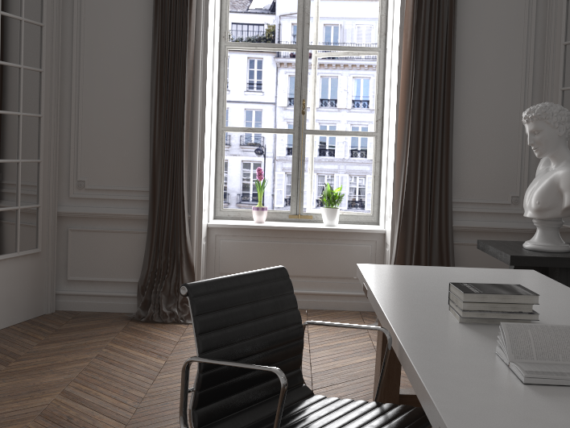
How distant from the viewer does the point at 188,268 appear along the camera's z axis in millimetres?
5513

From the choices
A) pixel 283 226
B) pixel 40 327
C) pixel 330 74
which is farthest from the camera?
pixel 330 74

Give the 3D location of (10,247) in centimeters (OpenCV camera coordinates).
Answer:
(-193, 24, 506)

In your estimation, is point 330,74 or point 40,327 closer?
point 40,327

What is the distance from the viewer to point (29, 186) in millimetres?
5204

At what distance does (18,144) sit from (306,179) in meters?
4.60

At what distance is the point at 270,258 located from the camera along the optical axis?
5964 mm

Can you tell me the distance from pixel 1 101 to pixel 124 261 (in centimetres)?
154

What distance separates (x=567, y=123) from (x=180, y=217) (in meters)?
2.83

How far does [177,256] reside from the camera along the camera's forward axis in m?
5.46

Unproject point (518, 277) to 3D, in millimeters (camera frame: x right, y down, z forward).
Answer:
(1104, 299, 3362)

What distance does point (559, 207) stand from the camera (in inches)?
168

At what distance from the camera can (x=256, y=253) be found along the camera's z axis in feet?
19.6

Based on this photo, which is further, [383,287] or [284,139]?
[284,139]

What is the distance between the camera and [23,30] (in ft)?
16.4

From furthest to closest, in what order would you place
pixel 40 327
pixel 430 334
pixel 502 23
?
pixel 502 23 → pixel 40 327 → pixel 430 334

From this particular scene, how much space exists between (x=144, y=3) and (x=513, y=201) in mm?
3256

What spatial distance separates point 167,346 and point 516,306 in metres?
2.86

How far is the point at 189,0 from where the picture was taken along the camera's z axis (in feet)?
17.6

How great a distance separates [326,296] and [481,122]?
6.20ft

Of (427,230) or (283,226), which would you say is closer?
(427,230)

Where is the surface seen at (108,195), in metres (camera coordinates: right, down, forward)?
(-1.38, -0.15, 5.58)

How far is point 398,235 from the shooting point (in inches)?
213
